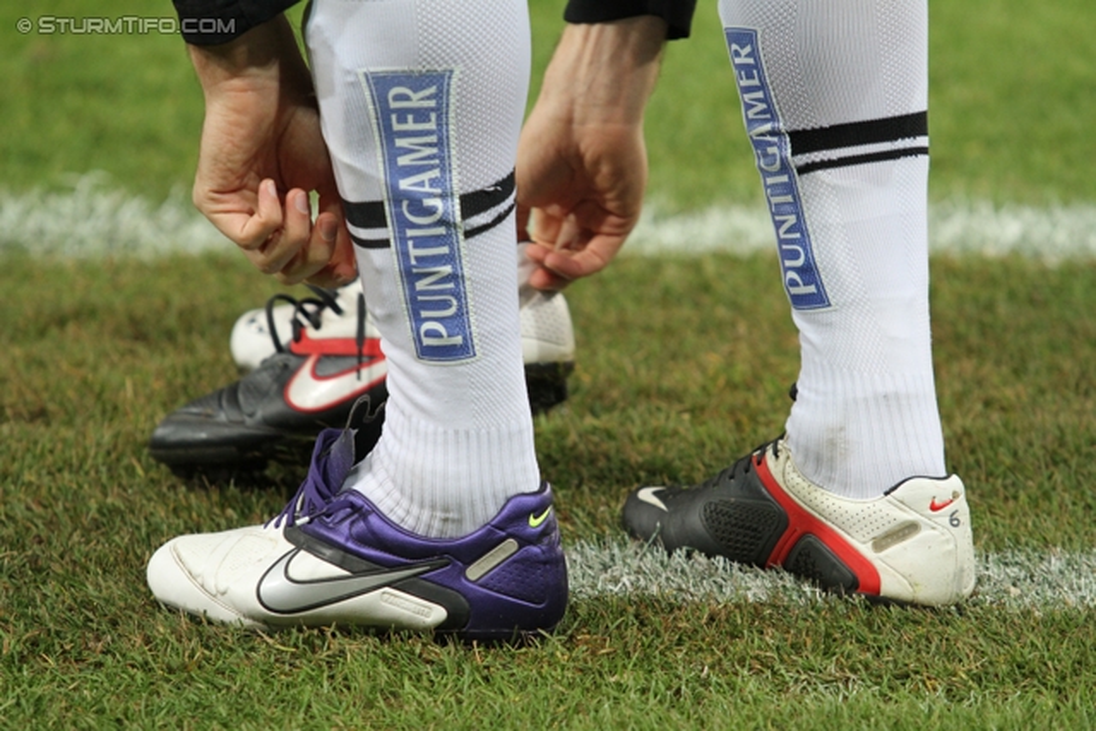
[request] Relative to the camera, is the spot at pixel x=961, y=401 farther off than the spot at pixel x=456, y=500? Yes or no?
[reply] yes
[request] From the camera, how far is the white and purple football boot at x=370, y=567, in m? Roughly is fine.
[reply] 1.4 metres
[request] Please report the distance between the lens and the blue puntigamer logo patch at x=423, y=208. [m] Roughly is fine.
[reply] 1.3 metres
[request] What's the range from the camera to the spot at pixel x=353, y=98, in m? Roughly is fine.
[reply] 1.3 metres
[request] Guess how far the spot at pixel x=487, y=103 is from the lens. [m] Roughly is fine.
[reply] 1.3 metres
